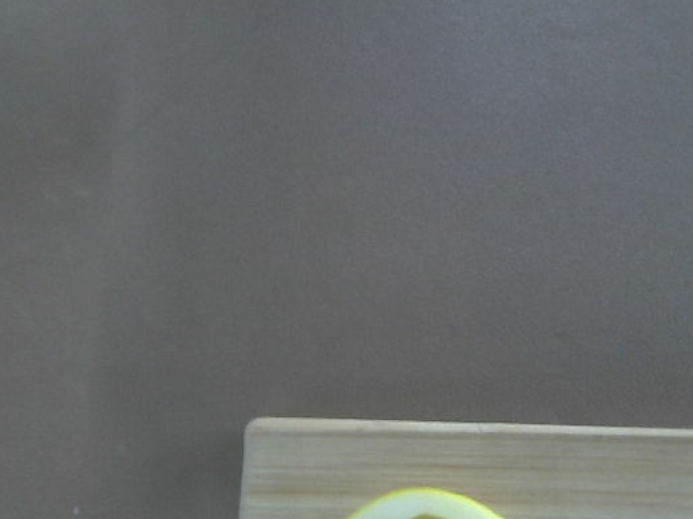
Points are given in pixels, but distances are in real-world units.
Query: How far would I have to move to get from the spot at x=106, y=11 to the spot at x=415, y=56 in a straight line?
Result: ~0.116 meters
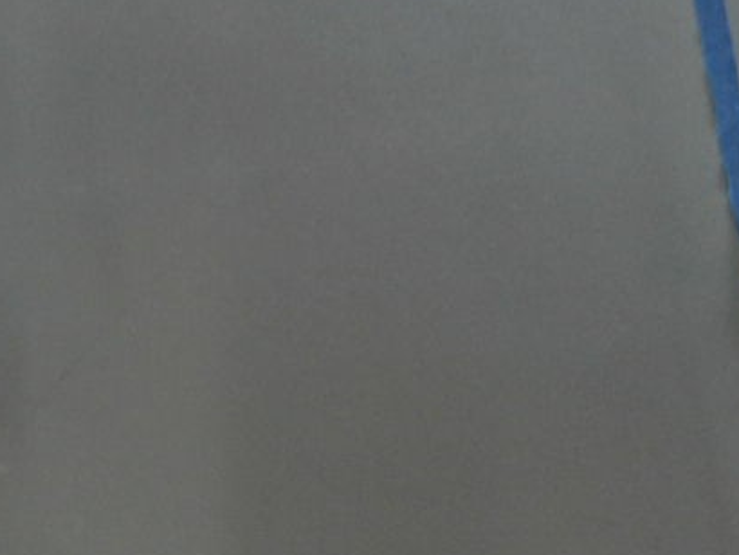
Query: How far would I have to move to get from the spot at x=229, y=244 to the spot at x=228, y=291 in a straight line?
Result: ~0.016 meters
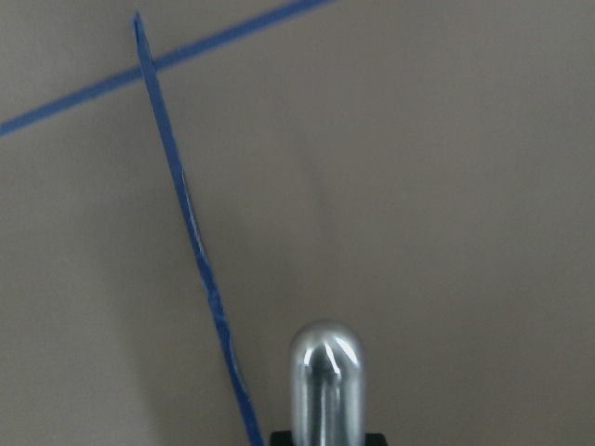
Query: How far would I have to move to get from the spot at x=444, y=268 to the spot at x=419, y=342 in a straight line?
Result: ~0.048 meters
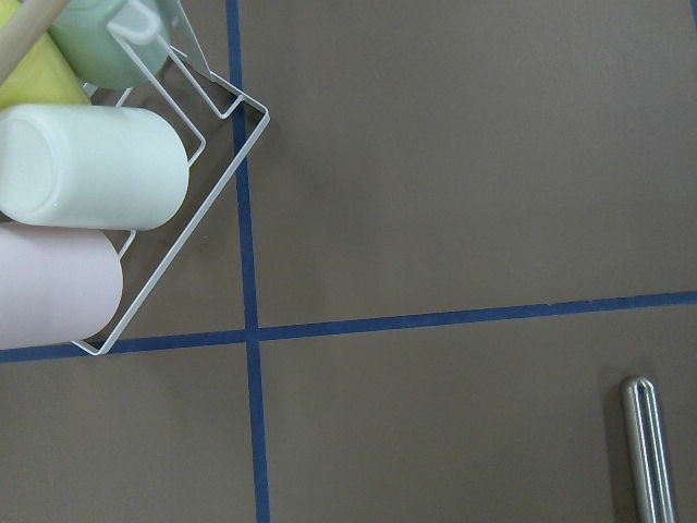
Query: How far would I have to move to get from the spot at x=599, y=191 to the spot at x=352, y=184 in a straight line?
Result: ~0.202 meters
